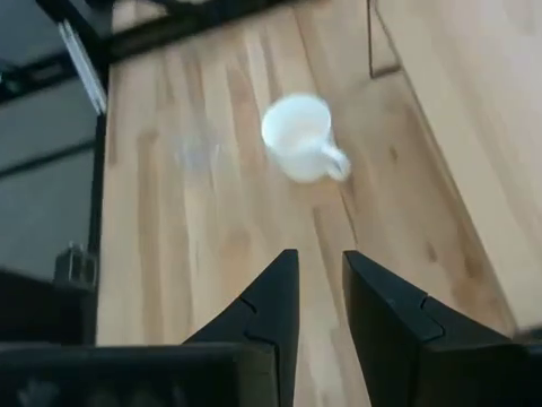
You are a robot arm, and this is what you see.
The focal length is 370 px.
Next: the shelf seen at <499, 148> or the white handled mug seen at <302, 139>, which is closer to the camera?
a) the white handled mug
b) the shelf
b)
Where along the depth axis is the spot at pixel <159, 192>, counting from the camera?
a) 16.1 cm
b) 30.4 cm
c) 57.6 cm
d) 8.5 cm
c)
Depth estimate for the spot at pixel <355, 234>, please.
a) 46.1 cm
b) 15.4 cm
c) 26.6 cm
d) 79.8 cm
a)
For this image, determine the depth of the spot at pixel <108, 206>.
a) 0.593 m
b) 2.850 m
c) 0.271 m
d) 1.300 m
a)
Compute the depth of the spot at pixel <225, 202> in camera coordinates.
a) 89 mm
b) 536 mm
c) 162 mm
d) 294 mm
b)
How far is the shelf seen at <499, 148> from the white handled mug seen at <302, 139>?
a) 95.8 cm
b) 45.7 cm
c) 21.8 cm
c)
